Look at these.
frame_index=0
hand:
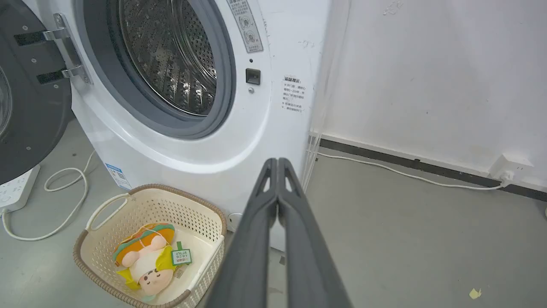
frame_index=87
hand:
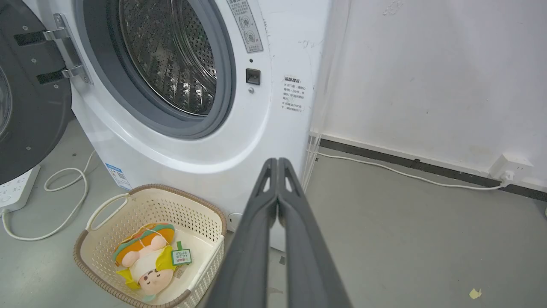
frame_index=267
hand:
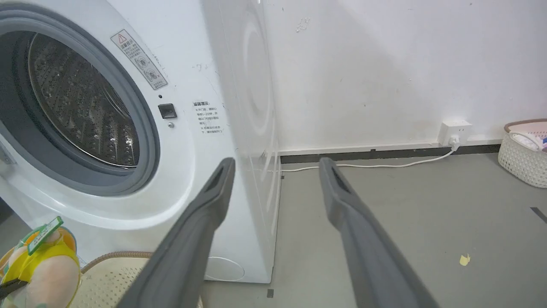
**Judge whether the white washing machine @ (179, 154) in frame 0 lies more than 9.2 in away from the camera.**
Yes.

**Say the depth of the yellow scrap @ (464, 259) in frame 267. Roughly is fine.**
22 in.

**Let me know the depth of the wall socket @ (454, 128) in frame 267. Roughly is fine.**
33 in.

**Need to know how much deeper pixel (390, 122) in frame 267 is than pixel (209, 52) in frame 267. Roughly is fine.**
22 in.

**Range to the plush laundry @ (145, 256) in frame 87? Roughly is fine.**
20 in.

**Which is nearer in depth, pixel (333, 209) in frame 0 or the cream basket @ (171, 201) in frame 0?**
The cream basket @ (171, 201) in frame 0.

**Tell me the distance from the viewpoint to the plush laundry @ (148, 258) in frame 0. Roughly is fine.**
20 in.

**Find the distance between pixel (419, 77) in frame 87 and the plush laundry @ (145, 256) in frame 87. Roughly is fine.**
38 in.

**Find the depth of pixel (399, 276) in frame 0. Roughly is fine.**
23 in.

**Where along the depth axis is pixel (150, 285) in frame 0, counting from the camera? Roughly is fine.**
19 in.

